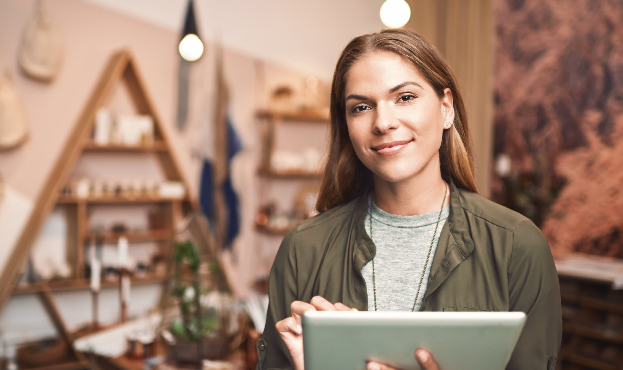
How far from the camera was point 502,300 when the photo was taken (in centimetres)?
105

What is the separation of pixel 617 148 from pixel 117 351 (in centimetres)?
352

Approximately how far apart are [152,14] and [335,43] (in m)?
1.94

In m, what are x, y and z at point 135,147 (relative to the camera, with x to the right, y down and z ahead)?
(-1.38, -0.29, 3.99)

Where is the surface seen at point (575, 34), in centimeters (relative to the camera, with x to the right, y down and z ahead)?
(199, -113, 397)

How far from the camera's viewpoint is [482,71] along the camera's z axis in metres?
4.61

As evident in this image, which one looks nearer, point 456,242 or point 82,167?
point 456,242

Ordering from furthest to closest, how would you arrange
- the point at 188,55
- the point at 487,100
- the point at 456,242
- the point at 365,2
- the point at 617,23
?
the point at 365,2 → the point at 487,100 → the point at 617,23 → the point at 188,55 → the point at 456,242

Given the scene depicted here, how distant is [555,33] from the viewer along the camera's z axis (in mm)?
4102

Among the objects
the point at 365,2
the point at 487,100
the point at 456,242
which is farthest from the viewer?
the point at 365,2

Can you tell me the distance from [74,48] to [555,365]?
4047 mm

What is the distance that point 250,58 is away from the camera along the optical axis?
4.90 metres

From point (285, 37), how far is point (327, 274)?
429 centimetres

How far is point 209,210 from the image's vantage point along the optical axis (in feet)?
14.9

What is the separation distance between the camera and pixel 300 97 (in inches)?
204

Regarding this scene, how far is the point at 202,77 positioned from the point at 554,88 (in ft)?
9.62

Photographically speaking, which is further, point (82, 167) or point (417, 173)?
point (82, 167)

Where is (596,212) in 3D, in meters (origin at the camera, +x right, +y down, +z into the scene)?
(2.09, 0.20, 3.85)

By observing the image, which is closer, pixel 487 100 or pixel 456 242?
pixel 456 242

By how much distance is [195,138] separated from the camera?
4575 millimetres

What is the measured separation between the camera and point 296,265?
119cm

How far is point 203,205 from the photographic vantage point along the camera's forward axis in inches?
178

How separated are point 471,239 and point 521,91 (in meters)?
3.65
